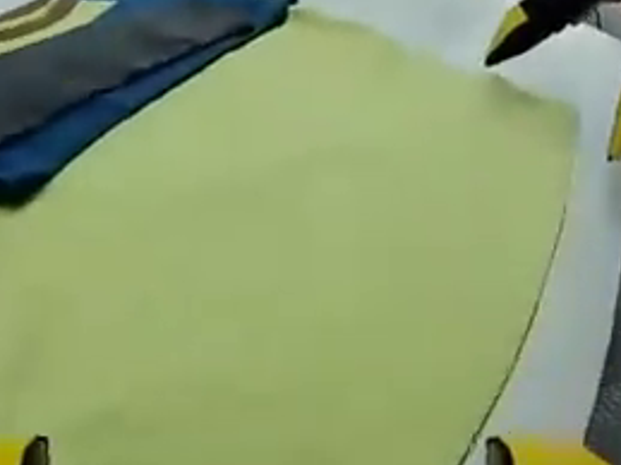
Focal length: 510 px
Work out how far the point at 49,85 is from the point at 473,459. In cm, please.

28.8 centimetres.

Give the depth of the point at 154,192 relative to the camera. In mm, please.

214 millimetres.

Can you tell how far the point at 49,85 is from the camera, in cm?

26.4 centimetres.

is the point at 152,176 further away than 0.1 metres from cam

Yes.

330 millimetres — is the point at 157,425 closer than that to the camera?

Yes.

